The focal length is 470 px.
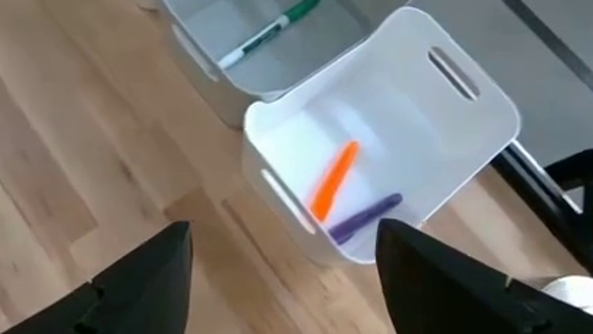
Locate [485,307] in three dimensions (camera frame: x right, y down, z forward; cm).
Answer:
(2.7, 2.0, 6.9)

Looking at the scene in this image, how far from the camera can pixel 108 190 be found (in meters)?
0.36

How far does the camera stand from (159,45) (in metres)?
0.41

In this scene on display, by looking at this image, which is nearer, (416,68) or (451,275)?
(451,275)

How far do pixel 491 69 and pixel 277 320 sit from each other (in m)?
1.59

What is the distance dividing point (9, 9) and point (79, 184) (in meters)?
0.18

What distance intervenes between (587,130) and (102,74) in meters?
1.79

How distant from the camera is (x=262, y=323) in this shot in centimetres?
35.8

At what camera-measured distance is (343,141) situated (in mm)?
426

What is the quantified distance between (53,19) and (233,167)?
0.691 feet

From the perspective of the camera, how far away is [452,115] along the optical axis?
1.403 ft

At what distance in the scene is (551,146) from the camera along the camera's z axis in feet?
5.47

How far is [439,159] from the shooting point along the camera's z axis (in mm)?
441

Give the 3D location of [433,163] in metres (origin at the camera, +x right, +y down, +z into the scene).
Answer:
(0.123, -0.003, 0.440)

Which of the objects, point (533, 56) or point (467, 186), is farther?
point (533, 56)

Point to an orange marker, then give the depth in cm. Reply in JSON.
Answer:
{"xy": [334, 180], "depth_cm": 40.8}

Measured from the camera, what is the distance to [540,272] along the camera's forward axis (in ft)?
1.44

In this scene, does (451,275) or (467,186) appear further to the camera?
(467,186)

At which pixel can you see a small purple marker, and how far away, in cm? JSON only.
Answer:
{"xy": [366, 216], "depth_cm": 40.3}
